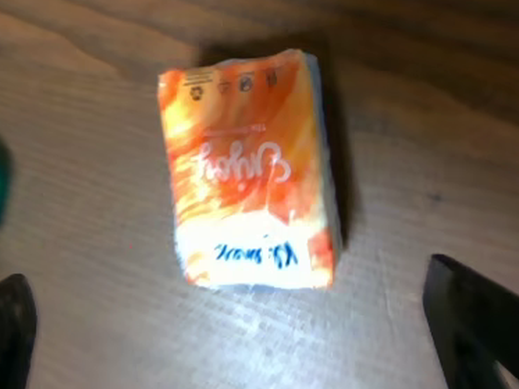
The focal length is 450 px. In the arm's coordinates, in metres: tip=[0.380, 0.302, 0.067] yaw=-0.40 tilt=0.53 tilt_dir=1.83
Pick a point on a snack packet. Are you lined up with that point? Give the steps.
Snack packet: pixel (256, 217)
Where the gripper would land: (267, 254)
Offset right in the image ~ -0.002 m
Offset up in the image ~ 0.011 m
Image right, in the arm's axes = (cos(yaw), sin(yaw)) = (cos(-0.40), sin(-0.40)) = (0.921, -0.389)
Image up, in the arm's axes = (-sin(yaw), cos(yaw)) = (0.389, 0.921)
Move = offset right * image right + offset up * image up = -0.002 * (0.921, -0.389) + 0.011 * (0.389, 0.921) = (0.002, 0.011) m
Goal = tip + move = (0.380, 0.302) + (0.002, 0.011) = (0.382, 0.313) m
Length of the move = sqrt(0.002**2 + 0.011**2) = 0.011 m
Lined up (within 0.02 m)? 0.011 < 0.02, so yes
